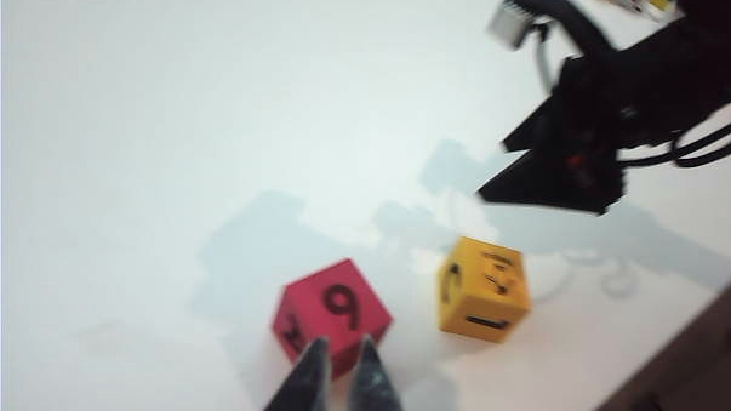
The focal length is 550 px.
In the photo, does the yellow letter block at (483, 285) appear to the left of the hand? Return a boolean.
false
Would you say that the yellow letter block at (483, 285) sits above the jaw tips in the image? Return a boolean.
true
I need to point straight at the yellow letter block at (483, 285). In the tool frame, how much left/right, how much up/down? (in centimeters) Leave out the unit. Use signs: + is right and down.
[6.6, 19.5]
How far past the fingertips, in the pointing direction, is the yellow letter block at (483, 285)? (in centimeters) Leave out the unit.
22.3
